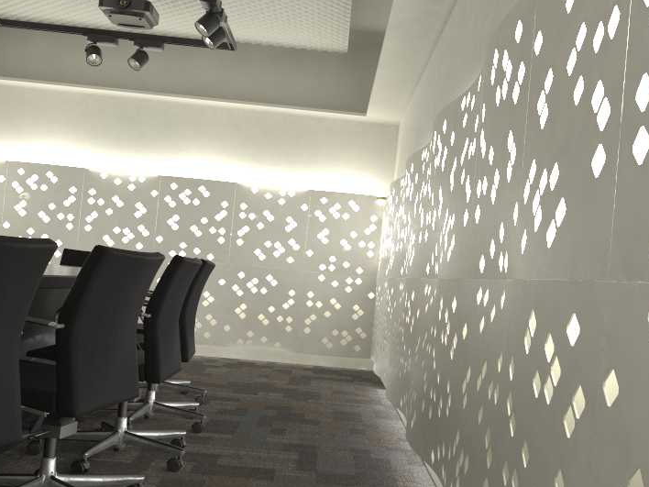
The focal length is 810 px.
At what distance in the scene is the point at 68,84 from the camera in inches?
255

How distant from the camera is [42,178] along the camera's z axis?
21.4 ft

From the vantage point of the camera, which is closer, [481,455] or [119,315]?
[481,455]

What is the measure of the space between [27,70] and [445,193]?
486cm

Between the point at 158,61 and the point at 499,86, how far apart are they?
16.8 ft

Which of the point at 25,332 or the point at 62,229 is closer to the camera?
the point at 25,332

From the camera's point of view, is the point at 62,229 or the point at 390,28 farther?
the point at 62,229

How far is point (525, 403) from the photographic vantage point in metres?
1.50

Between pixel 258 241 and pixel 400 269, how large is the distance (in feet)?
6.92

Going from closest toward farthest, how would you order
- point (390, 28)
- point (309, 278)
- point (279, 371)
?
point (390, 28) < point (279, 371) < point (309, 278)

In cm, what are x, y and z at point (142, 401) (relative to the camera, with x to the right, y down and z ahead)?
(-81, 70, 367)

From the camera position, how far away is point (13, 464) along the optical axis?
9.18ft

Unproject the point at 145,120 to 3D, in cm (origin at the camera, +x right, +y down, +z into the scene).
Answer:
(-145, -99, 670)

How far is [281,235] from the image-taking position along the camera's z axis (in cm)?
651

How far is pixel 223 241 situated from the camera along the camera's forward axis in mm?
6653

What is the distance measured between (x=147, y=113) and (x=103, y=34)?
1663mm

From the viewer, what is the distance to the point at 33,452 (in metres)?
2.94

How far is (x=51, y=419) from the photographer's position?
2.30 m

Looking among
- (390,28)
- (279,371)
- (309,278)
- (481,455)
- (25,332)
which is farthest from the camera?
(309,278)

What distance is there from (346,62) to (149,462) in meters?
4.45

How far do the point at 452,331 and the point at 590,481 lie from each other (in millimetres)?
1313

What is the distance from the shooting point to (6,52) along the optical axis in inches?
265

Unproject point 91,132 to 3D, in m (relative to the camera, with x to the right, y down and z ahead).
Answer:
(-1.88, -0.89, 6.69)
